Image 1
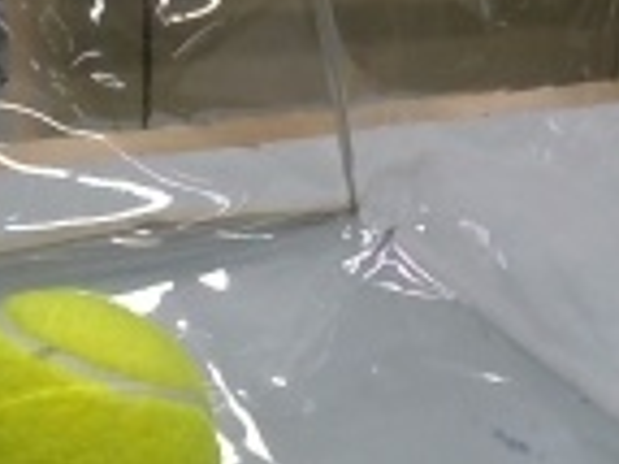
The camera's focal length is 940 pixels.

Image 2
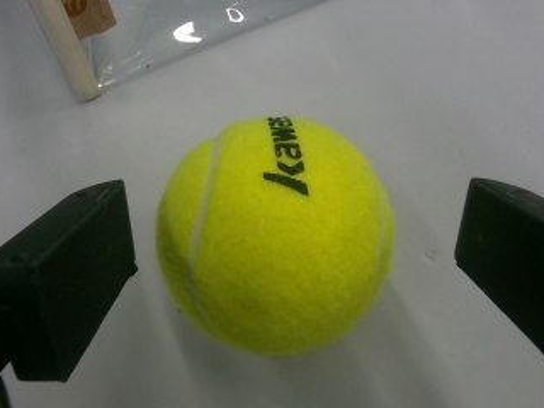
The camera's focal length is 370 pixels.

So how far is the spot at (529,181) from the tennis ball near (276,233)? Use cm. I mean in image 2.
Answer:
Approx. 13.0 centimetres
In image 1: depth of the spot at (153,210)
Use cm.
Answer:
Approx. 40.2 centimetres
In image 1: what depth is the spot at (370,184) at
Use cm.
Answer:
Approx. 44.2 centimetres
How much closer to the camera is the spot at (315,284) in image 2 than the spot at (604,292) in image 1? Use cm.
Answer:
27.8 centimetres
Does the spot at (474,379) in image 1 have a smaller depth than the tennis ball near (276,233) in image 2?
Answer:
No
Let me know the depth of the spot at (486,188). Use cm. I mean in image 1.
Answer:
Approx. 44.8 centimetres
